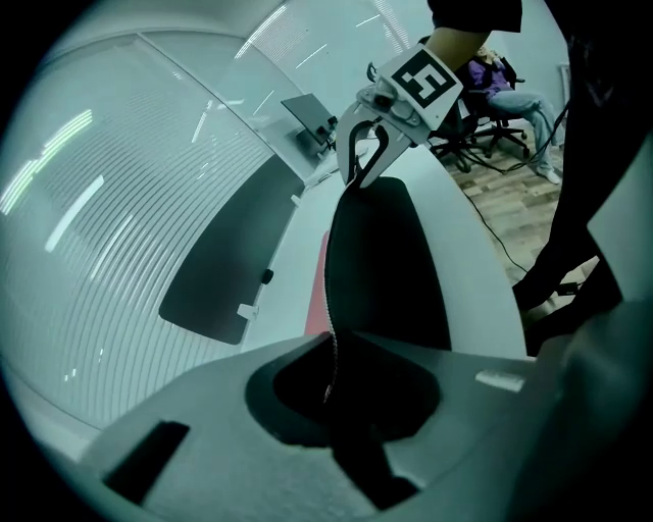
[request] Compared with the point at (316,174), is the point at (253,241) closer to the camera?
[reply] Yep
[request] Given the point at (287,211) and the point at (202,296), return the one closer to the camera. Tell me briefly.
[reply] It's the point at (202,296).
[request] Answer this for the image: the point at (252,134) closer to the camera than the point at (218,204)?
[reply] Nope
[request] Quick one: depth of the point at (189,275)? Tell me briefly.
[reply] Roughly 31.3 cm.
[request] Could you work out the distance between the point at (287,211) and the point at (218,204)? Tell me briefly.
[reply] Close to 28.4 cm.
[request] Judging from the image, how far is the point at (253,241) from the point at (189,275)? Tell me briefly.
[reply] Around 23.0 cm.
